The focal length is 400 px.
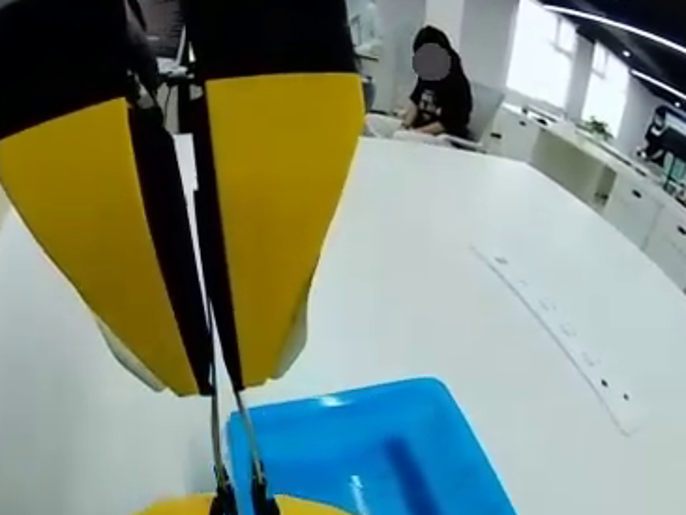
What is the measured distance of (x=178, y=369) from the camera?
0.185ft

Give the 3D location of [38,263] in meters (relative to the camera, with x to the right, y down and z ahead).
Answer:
(-0.294, -0.005, 0.306)

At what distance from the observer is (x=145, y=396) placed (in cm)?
21.6

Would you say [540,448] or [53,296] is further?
[53,296]

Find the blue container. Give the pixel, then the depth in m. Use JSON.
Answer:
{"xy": [469, 497], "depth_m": 0.171}

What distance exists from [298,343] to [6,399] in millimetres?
252

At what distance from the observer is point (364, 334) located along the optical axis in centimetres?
31.1

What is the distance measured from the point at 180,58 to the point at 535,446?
87.2cm

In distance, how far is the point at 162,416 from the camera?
0.680 ft

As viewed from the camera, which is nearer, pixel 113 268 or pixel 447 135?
pixel 113 268

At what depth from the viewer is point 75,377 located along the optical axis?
0.695 ft

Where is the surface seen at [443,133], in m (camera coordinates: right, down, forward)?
(0.588, -0.701, 2.135)

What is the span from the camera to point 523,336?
355 mm

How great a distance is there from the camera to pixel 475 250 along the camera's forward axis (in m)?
0.483

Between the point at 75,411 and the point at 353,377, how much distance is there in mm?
189

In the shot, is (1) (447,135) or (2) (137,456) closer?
(2) (137,456)

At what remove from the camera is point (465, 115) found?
210.7 cm

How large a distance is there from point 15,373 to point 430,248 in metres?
0.427
